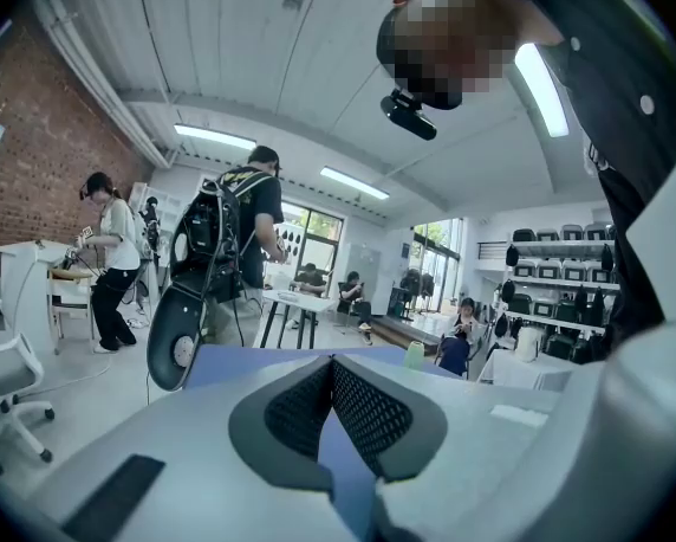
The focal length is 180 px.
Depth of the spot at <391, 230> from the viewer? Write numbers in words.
Five hundred twenty-three centimetres.
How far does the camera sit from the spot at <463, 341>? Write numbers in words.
Two hundred one centimetres.
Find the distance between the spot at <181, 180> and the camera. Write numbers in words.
Three hundred two centimetres.
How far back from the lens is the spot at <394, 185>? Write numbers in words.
Three hundred twenty-eight centimetres.
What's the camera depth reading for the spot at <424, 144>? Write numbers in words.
Two hundred centimetres.
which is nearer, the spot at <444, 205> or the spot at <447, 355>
The spot at <447, 355>.
